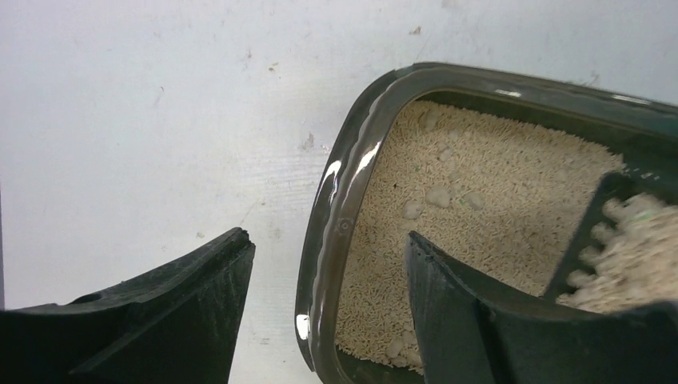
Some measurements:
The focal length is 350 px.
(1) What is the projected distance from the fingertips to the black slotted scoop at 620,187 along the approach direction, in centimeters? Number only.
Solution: 10.6
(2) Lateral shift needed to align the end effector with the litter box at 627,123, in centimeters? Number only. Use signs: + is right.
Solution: 18.5
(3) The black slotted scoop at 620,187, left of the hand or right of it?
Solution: right
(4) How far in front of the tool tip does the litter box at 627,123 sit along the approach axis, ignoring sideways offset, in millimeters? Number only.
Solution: 90
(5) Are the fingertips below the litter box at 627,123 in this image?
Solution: yes
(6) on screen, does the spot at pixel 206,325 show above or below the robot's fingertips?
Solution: below
